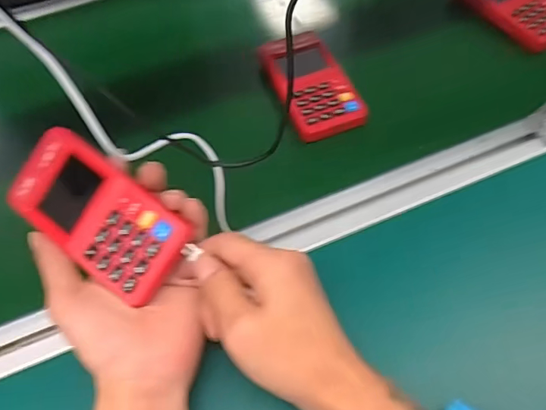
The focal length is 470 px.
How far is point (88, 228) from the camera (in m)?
0.33
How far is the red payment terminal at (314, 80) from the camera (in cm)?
48.5
